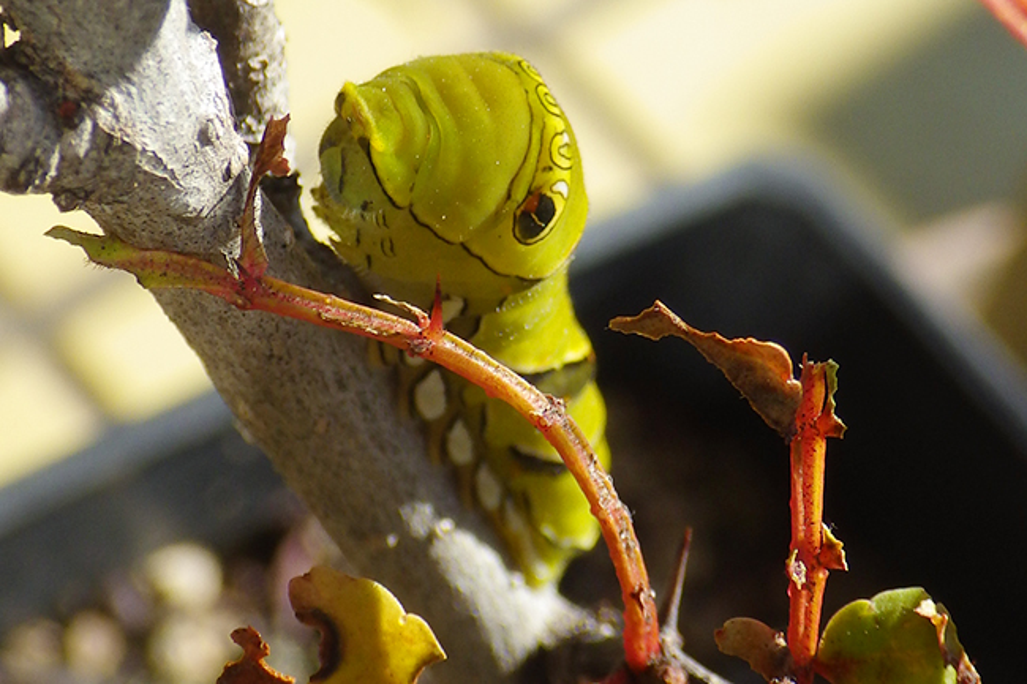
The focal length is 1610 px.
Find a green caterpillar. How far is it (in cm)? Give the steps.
Location: (495, 270)
Edge pixels: (419, 62), (556, 578)
Apparent size = √((556 − 419)² + (578 − 62)²) = 534 px
True size ≈ 2.5 cm
Distance = focal length × true size / apparent size = 1610 × 2.5 / 534 = 7.5 cm
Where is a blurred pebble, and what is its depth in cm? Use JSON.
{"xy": [185, 575], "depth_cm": 13.2}
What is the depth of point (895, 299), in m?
0.126
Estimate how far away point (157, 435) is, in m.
0.124
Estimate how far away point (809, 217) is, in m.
0.130
